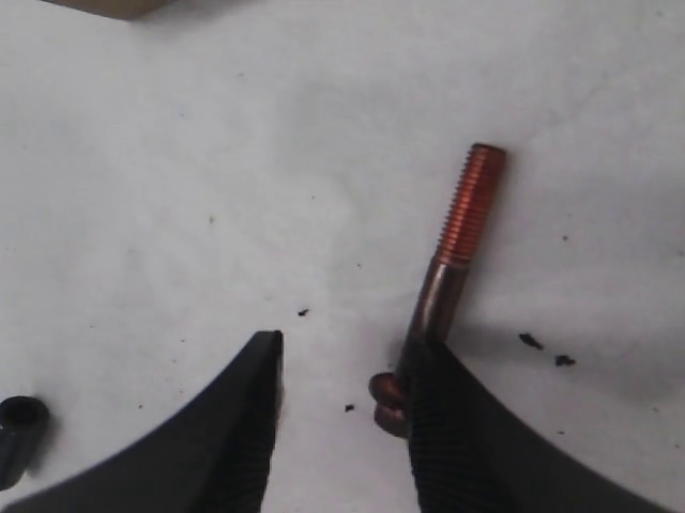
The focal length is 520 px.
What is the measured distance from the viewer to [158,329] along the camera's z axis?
0.18 meters

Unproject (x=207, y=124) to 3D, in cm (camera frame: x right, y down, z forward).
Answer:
(-4.4, -3.4, 16.1)

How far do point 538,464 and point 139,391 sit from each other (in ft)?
0.49

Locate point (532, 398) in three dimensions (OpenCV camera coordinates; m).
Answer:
(0.046, 0.041, 0.133)

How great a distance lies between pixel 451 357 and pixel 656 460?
0.191 feet

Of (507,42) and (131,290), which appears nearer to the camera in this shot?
(507,42)

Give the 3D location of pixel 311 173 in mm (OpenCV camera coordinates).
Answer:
(-11, -17, 149)

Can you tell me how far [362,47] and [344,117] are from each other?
0.061ft

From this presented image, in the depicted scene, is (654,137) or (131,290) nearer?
(654,137)

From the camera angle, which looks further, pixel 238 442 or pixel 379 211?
pixel 379 211

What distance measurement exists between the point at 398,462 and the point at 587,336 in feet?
0.20

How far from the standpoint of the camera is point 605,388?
0.414ft

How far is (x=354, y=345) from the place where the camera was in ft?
0.49

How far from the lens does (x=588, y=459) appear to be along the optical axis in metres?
0.13

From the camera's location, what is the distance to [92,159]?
7.09 inches

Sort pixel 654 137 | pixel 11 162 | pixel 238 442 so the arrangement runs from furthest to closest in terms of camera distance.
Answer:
1. pixel 11 162
2. pixel 654 137
3. pixel 238 442

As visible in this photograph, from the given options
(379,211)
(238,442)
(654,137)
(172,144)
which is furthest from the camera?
(172,144)

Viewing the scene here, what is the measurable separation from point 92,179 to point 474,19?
134 millimetres

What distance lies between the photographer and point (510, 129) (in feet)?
0.42

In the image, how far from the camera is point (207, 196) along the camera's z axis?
0.16 m

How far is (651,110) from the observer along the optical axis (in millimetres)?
117

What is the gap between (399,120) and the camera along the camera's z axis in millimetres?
138

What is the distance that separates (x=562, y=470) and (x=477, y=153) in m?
0.07
